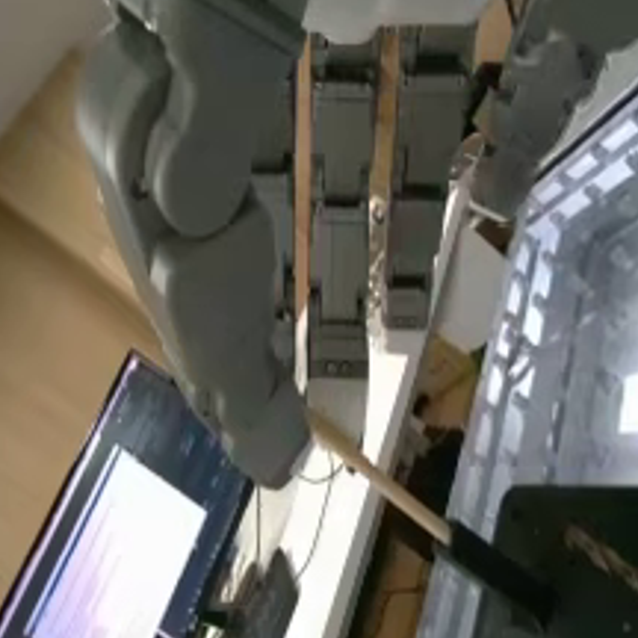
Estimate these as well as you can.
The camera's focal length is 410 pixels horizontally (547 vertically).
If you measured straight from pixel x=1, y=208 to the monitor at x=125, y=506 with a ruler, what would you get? My estimate is 2.30 m.
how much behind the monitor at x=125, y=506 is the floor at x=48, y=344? My estimate is 1.52 m.
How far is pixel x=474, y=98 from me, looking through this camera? Maybe 2.08 m.
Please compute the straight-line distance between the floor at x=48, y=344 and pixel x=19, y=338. Approximately 0.15 m.
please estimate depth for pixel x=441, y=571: That's 0.22 m.
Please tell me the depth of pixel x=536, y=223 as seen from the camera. The depth is 0.28 m.
